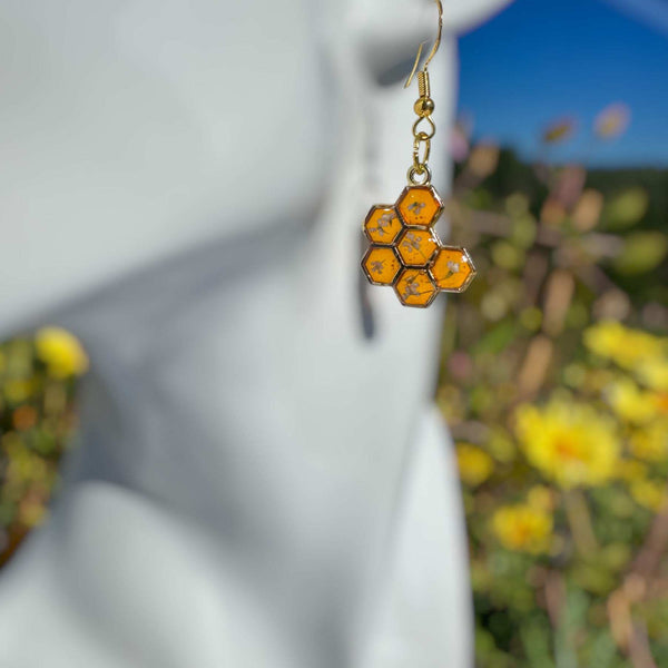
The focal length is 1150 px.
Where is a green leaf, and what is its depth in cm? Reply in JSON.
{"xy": [641, 253], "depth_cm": 56.0}
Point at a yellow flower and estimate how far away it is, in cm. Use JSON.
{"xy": [569, 442], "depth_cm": 46.8}
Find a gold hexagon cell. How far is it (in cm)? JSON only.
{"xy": [419, 206], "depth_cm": 23.7}
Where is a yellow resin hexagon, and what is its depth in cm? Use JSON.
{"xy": [415, 287], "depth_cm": 24.0}
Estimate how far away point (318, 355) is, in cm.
27.8
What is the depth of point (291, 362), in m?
0.28
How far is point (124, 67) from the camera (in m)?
0.23
